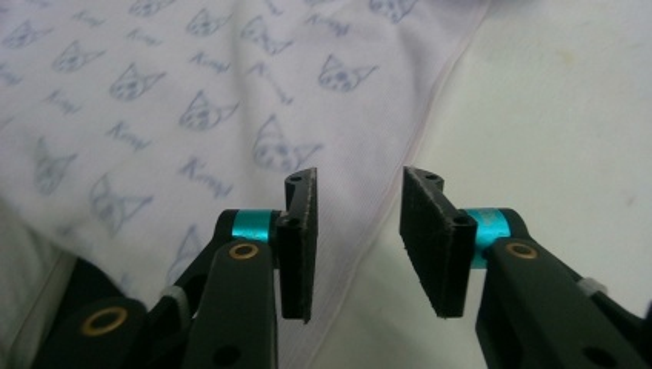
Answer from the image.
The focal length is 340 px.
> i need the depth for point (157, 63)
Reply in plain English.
It's 7.1 in away.
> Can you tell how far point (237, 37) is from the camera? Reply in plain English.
Close to 7.5 in.
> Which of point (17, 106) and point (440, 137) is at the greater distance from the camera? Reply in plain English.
Point (17, 106) sits farther back.
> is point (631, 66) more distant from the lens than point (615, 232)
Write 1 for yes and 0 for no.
1
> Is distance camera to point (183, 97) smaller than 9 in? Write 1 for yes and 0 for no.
1
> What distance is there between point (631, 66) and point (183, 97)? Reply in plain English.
About 8.7 in, straight-line.
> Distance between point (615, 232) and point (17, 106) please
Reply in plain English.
I get 10.8 in.
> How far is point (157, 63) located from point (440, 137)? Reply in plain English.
Looks like 6.0 in.
